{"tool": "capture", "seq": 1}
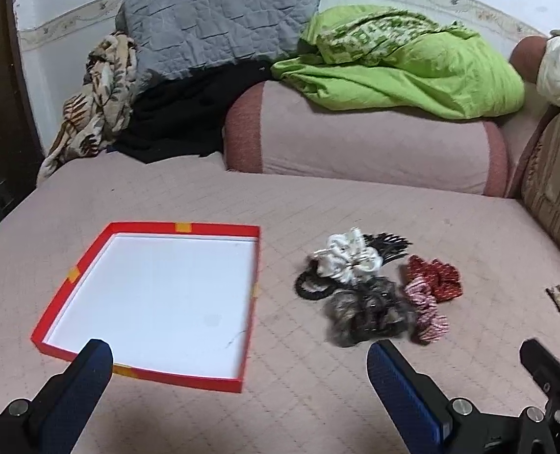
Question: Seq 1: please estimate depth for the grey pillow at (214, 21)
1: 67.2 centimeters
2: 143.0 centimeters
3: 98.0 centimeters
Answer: 1

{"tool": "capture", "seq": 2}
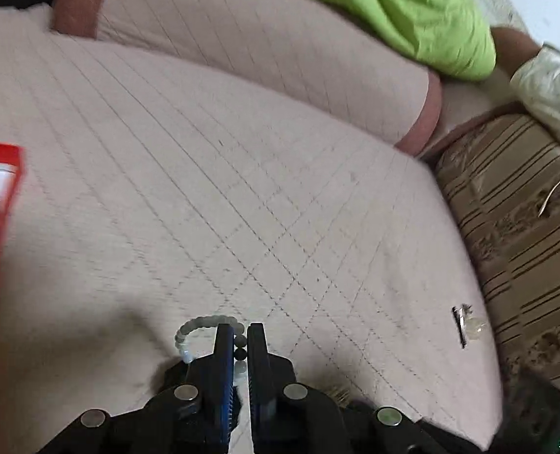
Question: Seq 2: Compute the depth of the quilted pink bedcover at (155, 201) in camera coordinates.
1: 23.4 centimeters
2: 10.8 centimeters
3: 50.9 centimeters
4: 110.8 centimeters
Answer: 1

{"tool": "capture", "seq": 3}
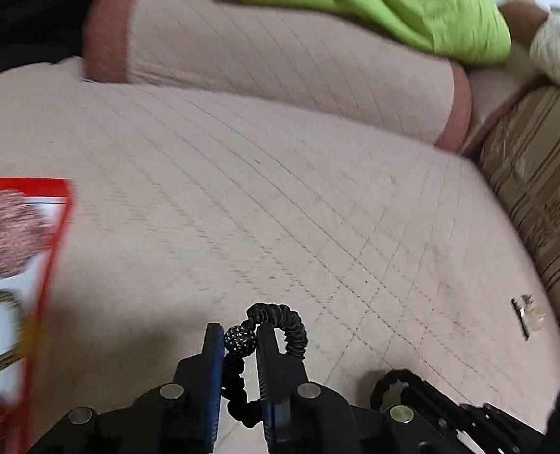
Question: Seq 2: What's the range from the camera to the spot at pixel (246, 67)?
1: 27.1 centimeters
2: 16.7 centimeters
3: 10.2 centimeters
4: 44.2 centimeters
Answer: 4

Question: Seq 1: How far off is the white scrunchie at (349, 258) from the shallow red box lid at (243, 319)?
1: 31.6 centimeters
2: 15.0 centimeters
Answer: 2

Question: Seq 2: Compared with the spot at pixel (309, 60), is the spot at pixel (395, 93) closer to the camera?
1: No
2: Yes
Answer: 1

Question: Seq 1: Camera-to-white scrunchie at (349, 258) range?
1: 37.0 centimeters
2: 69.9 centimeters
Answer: 1

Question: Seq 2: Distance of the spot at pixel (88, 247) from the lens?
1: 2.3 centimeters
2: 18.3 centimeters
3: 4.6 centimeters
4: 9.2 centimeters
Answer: 2

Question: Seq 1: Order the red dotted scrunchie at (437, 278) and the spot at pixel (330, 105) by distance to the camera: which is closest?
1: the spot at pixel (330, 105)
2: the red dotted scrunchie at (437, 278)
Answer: 2

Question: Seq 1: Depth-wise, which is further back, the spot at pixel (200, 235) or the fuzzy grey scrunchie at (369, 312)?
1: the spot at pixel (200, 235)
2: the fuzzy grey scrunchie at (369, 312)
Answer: 1

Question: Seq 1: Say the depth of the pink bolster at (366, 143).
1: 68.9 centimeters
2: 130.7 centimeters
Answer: 1

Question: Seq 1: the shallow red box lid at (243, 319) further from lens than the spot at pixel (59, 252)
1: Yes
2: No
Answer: 2

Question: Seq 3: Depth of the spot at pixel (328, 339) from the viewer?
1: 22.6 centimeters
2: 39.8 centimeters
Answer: 1

